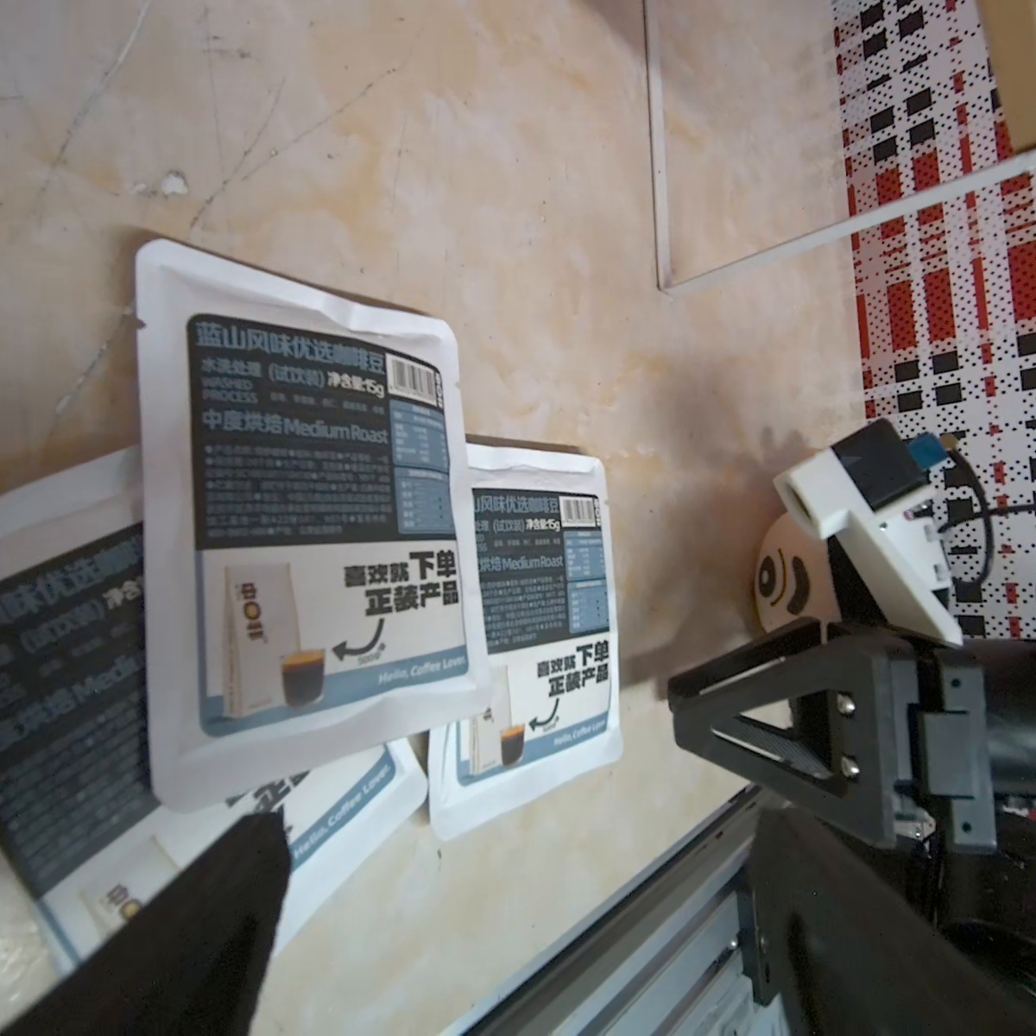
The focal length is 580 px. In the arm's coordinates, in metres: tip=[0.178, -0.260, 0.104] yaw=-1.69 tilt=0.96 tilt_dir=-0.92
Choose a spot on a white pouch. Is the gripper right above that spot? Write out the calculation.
White pouch: at (317, 645)
Spot straight below the gripper: (304, 755)
Offset right in the image: about 0.001 m
Offset up in the image: about 0.025 m
Image right, in the arm's axes = (cos(yaw), sin(yaw)) = (cos(-1.69), sin(-1.69)) = (-0.119, -0.993)
Image up, in the arm's axes = (-sin(yaw), cos(yaw)) = (0.993, -0.119)
Move = offset right * image right + offset up * image up = 0.001 * (-0.119, -0.993) + 0.025 * (0.993, -0.119) = (0.025, -0.004) m
Target = tip + move = (0.178, -0.260) + (0.025, -0.004) = (0.203, -0.264) m
Distance to move = sqrt(0.025^2 + (-0.004)^2) = 0.025 m
Lined up (within 0.02 m)? 0.025 >= 0.02, so no
